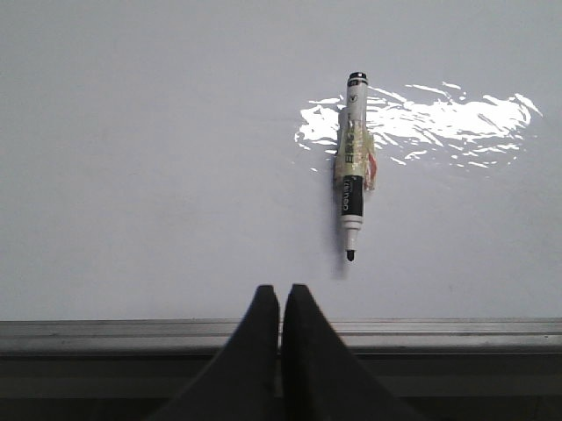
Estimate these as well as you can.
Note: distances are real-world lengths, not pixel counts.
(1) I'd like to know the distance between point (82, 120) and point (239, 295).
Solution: ~7.0in
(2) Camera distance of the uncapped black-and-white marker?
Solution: ~11.6in
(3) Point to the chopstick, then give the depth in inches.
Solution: I can't spot any chopstick.
